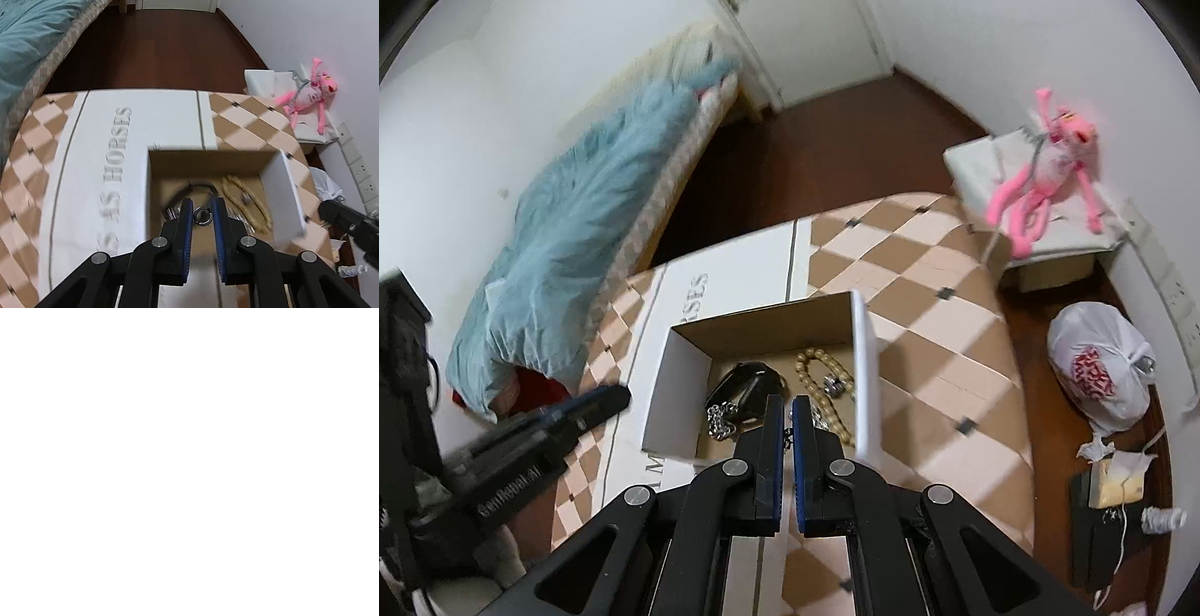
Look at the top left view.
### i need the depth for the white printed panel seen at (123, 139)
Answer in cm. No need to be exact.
31 cm, roughly.

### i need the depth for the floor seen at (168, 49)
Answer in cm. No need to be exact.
128 cm, roughly.

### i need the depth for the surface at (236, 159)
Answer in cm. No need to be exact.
26 cm, roughly.

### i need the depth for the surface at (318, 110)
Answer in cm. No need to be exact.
73 cm, roughly.

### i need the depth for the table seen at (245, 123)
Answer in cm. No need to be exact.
36 cm, roughly.

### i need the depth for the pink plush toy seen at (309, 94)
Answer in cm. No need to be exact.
71 cm, roughly.

